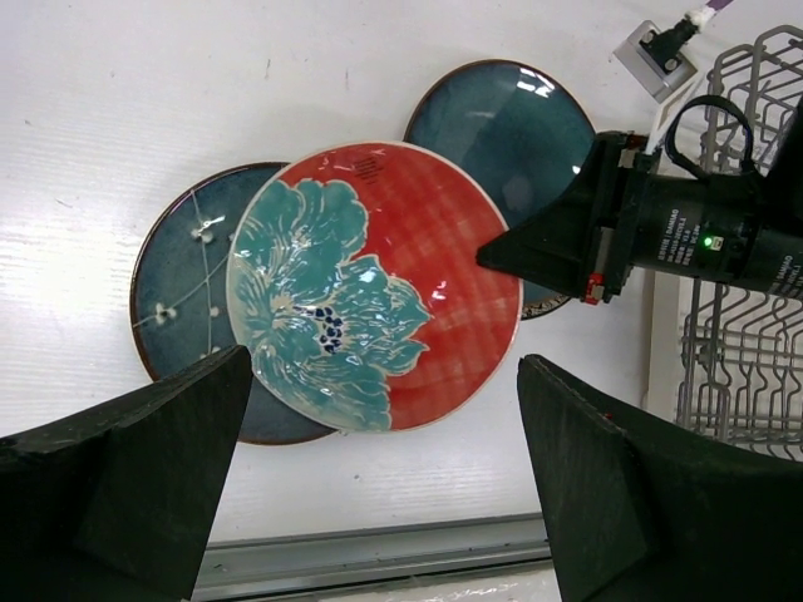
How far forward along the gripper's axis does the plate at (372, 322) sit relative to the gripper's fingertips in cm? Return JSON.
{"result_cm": 15.0}
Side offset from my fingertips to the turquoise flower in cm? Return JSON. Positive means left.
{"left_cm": 5.4}
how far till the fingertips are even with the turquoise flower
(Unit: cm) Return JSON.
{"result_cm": 14.9}
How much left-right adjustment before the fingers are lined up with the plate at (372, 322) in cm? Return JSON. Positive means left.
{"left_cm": 1.8}
